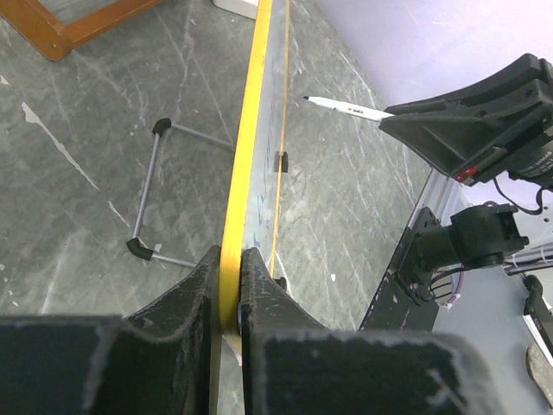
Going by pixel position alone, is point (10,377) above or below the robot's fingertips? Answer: In the photo, point (10,377) is below the robot's fingertips.
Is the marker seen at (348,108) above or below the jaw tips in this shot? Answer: The marker seen at (348,108) appears above the jaw tips in the shot.
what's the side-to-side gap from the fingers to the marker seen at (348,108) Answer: For the marker seen at (348,108): 98 mm to the right.
